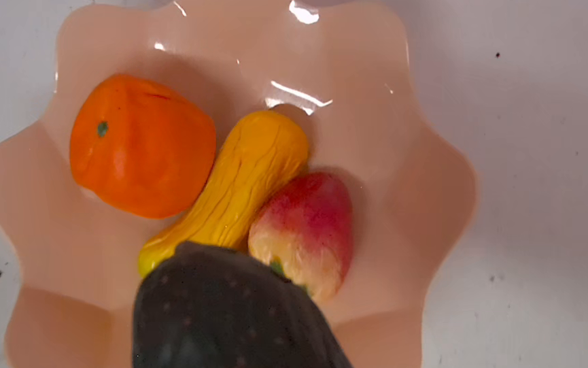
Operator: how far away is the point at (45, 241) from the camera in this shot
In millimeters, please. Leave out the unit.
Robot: 259
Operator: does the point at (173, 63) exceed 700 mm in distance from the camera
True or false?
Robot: false
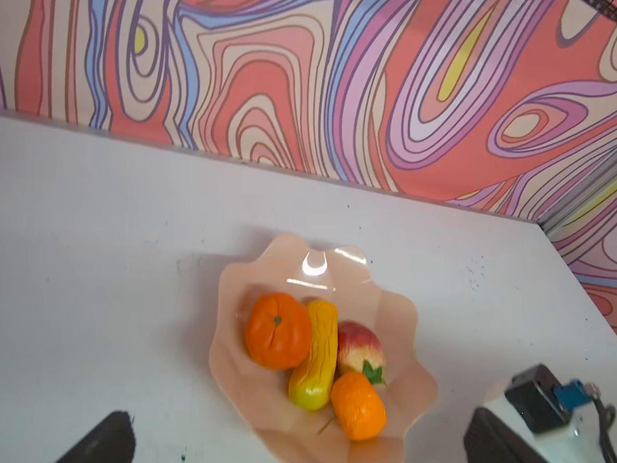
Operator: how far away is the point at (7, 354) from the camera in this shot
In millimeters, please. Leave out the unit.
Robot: 305
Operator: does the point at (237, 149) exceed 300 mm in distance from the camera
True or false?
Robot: true
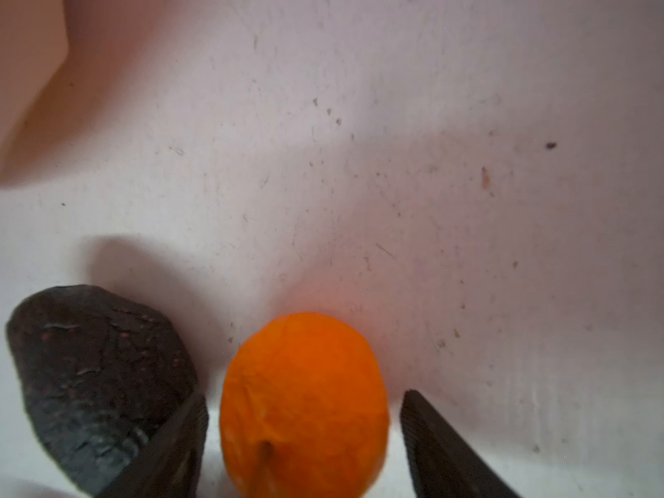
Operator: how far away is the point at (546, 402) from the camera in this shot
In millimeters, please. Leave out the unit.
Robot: 106
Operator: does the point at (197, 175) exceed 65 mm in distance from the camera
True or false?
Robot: true
